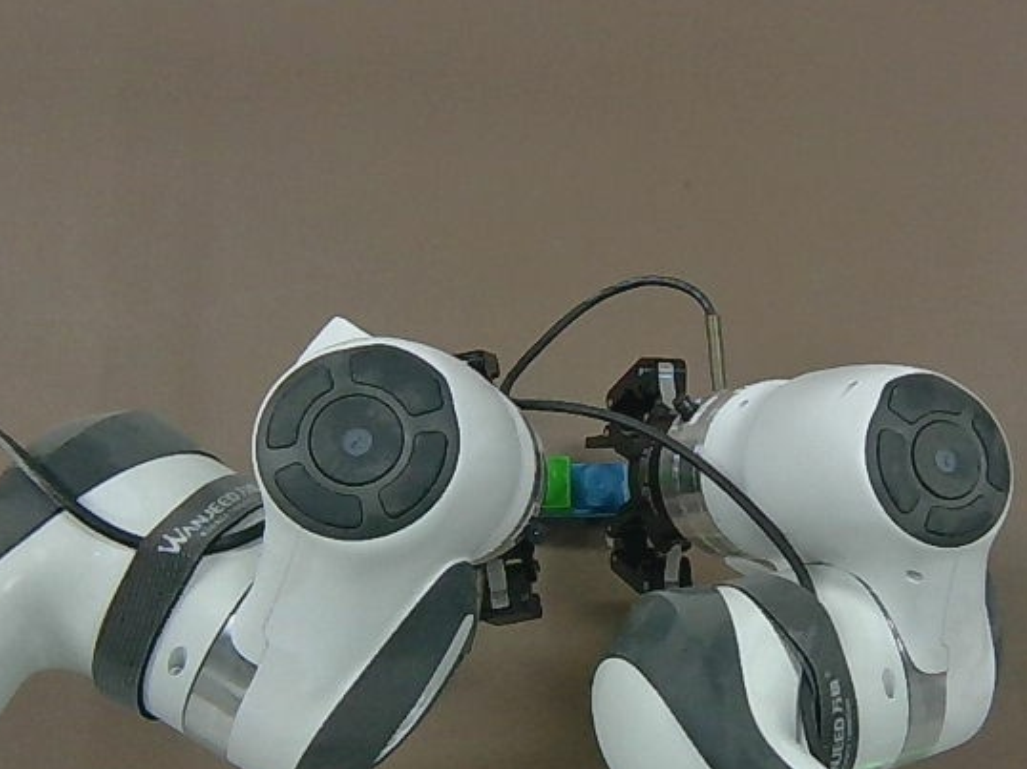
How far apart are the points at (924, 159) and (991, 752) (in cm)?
39.5
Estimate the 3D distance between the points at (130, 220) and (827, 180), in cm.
46.8
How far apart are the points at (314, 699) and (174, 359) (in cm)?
47.3
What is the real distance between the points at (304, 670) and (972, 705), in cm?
27.6
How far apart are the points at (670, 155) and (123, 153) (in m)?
0.369
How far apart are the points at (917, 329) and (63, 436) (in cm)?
55.4
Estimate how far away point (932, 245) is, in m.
0.876
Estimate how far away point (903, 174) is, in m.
0.880
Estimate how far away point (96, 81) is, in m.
0.885
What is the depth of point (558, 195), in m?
0.881
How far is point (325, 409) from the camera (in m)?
0.446
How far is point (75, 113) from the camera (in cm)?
88.4
